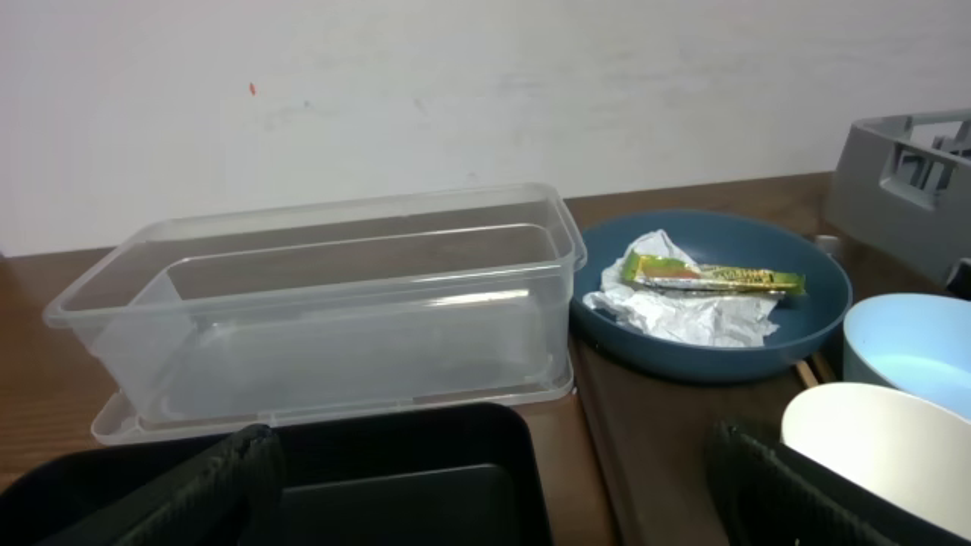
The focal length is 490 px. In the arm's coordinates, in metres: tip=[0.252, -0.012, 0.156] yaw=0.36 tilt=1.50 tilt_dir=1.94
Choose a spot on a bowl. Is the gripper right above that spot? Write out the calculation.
Bowl: pixel (725, 240)
Going straight down, the gripper lands: below the image
Gap right in the image ≈ 0.203 m
Gap up in the image ≈ 0.327 m
Image right, in the arm's axes = (cos(yaw), sin(yaw)) = (cos(0.36), sin(0.36)) = (0.936, 0.352)
Image up, in the arm's axes = (-sin(yaw), cos(yaw)) = (-0.352, 0.936)
Move = gap right · image right + gap up · image up = 0.203 · (0.936, 0.352) + 0.327 · (-0.352, 0.936) = (0.075, 0.378) m
Goal = tip + move = (0.252, -0.012) + (0.075, 0.378) = (0.327, 0.366) m
Length of the move = √(0.075² + 0.378²) = 0.385 m
Lined up (within 0.02 m)? 0.385 ≥ 0.02, so no
